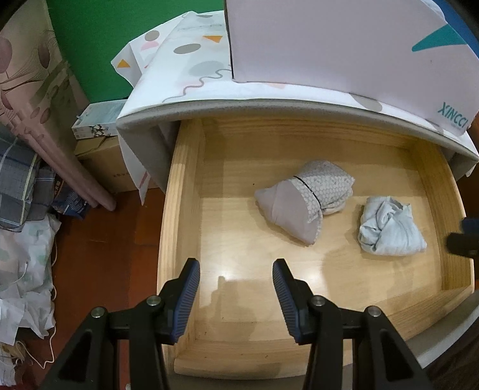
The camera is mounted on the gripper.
What is the depth value of the pale wooden drawer at (187, 213)? In metres, please.
=> around 0.187 m
How far does the camera sit from the point at (392, 203)? In metres, please.
=> around 0.187 m
From the pale wooden drawer at (187, 213), how far is the point at (313, 148)? In metres, please.
=> around 0.206 m
What depth does the camera see the point at (118, 143) at? In metres, please.
=> around 0.431 m
what depth is the point at (313, 148) at
In metres, please.
=> around 0.277 m
In this picture, how far from the camera is the point at (90, 186)? In metres, please.
=> around 0.442 m
